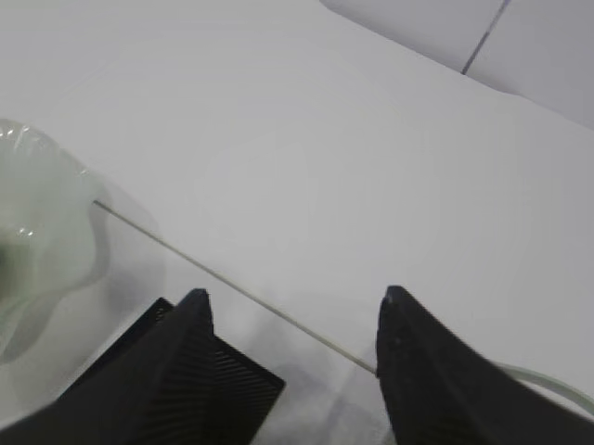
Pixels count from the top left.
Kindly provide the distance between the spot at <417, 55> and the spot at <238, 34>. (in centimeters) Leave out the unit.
29.3
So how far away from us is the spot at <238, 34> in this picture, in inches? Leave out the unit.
25.2
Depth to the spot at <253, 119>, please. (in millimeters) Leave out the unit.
513
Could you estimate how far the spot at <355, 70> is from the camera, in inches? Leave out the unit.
25.7
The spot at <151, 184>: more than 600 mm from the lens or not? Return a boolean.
False
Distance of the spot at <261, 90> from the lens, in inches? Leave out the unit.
22.0
